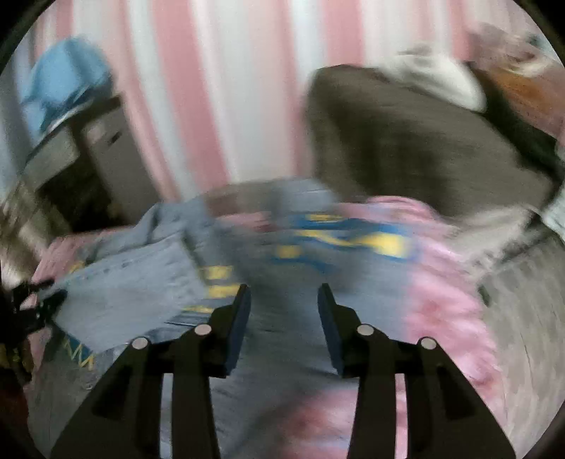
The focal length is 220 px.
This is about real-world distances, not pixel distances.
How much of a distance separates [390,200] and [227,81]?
598 millimetres

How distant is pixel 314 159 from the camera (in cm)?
74.2

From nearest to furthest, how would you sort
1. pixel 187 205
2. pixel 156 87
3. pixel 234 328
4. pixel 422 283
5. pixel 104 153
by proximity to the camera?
pixel 234 328
pixel 422 283
pixel 187 205
pixel 104 153
pixel 156 87

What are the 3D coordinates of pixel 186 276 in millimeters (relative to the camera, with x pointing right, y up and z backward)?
(-111, -51, -229)

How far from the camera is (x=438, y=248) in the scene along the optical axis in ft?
0.843

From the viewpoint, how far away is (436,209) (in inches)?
11.99

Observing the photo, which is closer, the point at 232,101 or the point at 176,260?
the point at 176,260

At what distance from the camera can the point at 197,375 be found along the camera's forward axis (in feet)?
0.166

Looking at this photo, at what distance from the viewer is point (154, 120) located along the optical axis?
0.607 m

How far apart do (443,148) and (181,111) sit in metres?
0.749

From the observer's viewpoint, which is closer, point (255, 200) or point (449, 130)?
point (449, 130)

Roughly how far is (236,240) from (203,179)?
0.607m

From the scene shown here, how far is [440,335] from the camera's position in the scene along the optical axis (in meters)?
0.172

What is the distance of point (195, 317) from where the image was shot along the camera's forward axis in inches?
7.98

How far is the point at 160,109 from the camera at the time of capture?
22.92 inches

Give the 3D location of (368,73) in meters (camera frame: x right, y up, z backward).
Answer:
(0.265, 0.492, -0.500)

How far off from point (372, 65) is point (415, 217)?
58.6 cm
